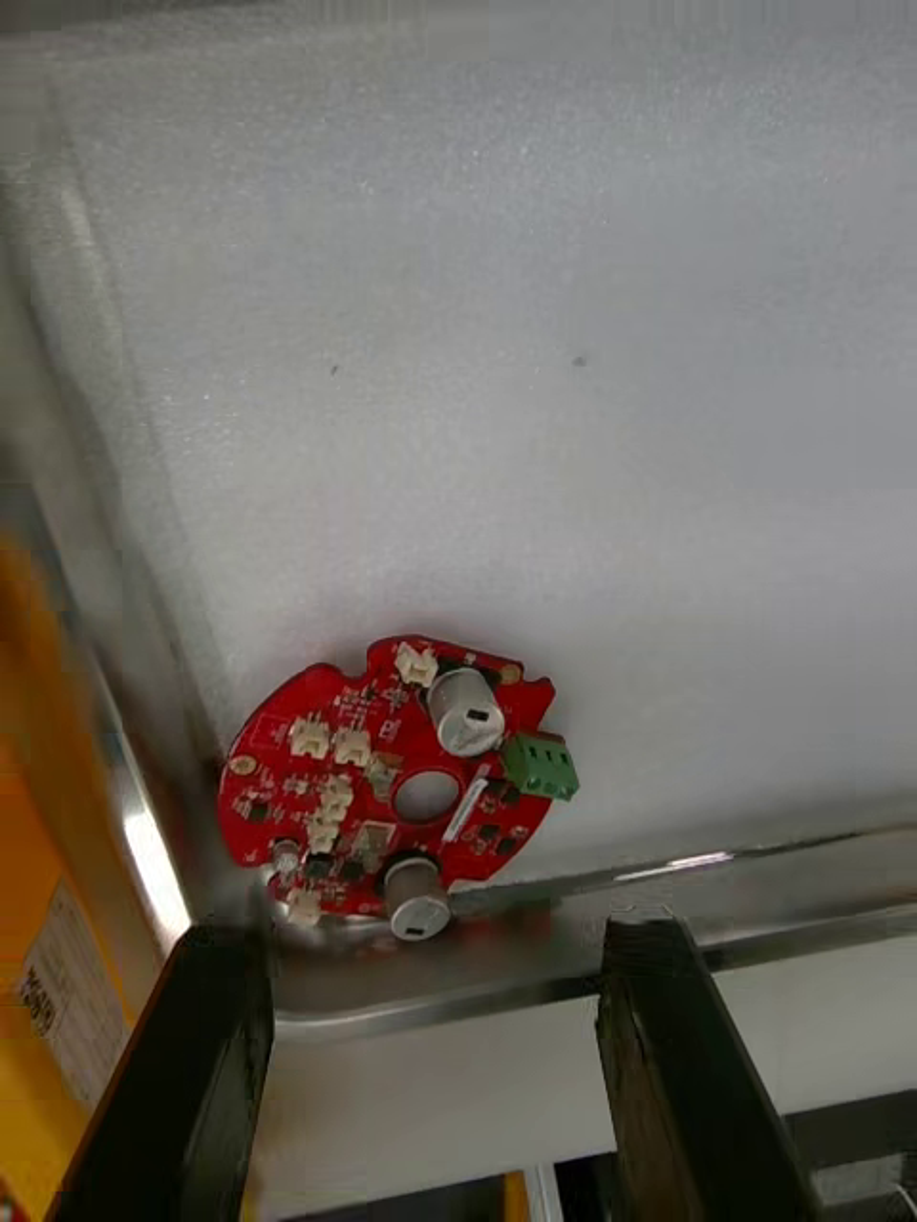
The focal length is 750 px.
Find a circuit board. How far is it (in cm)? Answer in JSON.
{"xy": [323, 778], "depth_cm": 18.9}
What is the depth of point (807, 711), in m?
0.213
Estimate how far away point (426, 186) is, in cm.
15.2
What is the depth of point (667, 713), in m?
0.208
